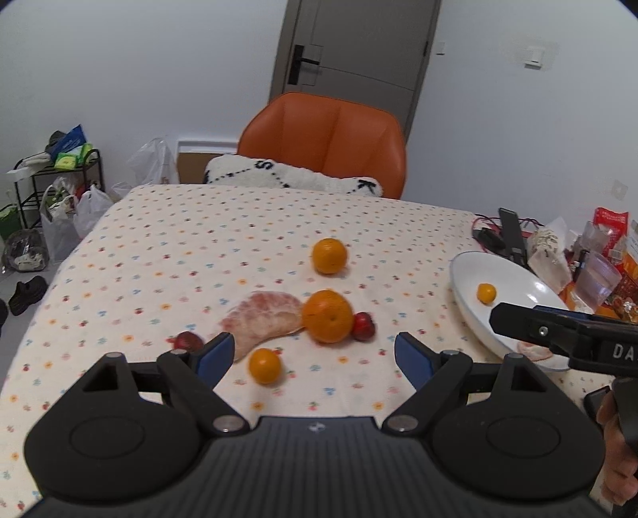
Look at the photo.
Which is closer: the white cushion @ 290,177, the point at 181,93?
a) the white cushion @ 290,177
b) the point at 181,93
a
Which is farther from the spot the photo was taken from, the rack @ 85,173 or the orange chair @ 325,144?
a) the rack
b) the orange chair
a
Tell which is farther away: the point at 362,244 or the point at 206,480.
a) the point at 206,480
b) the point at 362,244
b
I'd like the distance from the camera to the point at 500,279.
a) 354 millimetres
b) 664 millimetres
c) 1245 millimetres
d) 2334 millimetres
a
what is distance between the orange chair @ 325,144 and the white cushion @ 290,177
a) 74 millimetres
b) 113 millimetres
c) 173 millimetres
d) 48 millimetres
c
